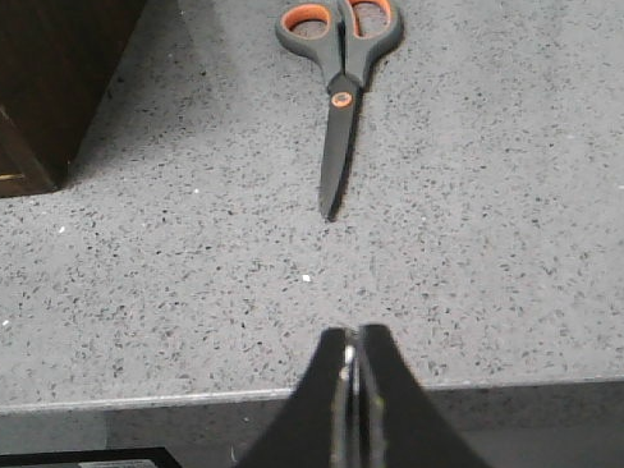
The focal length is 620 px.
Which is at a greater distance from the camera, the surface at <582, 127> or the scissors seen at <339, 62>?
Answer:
scissors seen at <339, 62>
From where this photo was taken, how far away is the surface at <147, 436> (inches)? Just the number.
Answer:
10.7
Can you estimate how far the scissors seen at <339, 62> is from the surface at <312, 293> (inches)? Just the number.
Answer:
6.2
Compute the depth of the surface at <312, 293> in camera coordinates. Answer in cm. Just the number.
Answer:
26.9
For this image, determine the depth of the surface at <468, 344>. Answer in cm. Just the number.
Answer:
23.8
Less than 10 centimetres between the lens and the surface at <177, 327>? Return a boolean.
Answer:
False
